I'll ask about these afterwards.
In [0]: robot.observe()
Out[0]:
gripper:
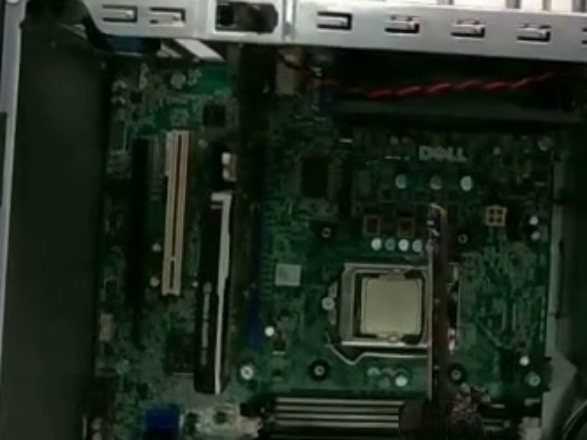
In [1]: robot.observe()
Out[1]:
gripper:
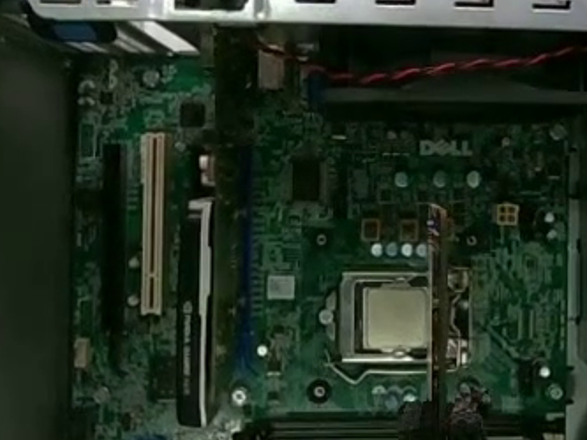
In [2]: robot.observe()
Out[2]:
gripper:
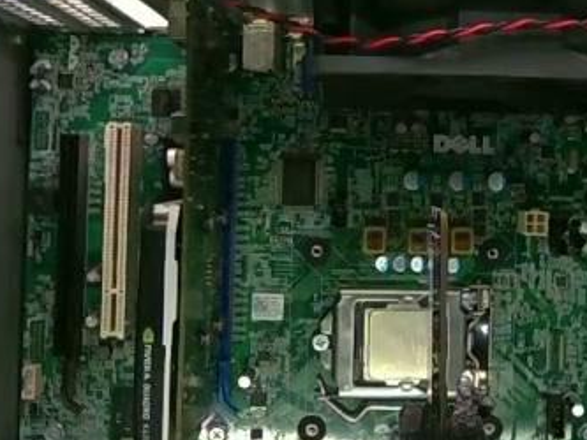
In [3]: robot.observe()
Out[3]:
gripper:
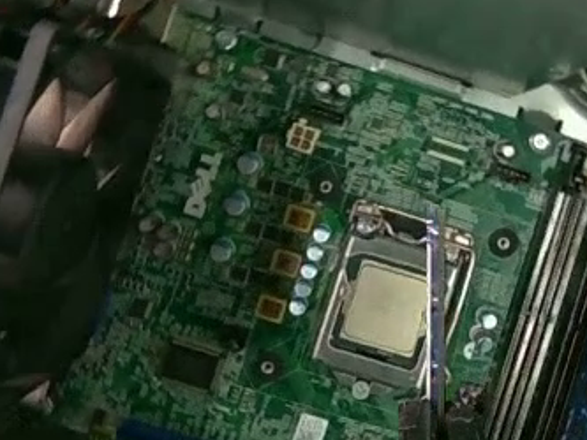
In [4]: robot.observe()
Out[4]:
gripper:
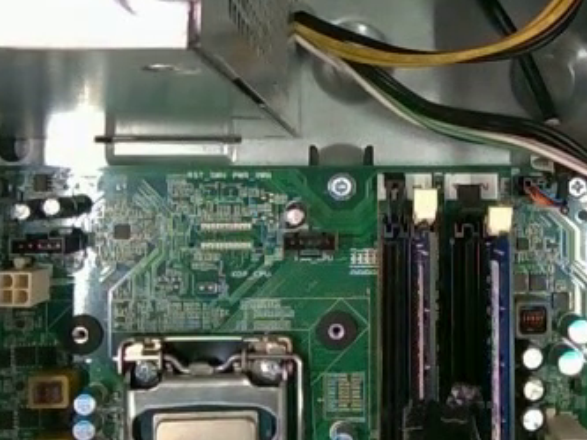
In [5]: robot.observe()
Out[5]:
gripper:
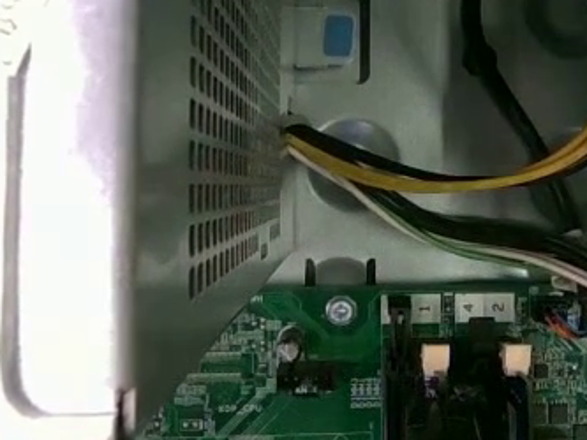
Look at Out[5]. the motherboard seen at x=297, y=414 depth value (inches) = 8
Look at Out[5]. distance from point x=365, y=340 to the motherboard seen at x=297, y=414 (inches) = 1
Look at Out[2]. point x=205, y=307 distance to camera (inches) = 10
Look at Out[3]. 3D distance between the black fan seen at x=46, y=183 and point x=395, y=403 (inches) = 7
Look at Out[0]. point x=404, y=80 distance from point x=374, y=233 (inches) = 6
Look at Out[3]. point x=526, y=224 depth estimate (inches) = 11
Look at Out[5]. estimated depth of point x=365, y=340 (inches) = 8
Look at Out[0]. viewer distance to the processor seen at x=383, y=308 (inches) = 15
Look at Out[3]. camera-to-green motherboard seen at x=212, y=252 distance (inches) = 11
